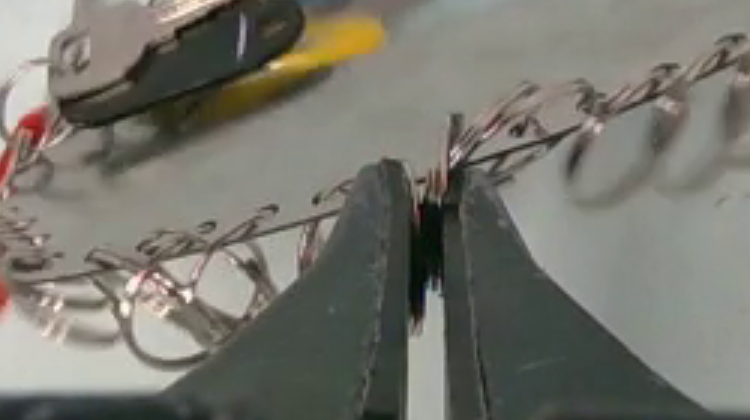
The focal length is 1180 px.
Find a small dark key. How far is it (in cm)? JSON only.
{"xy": [262, 25], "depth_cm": 21.7}
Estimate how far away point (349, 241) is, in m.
0.115
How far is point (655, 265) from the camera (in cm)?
23.3
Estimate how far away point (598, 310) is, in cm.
23.4
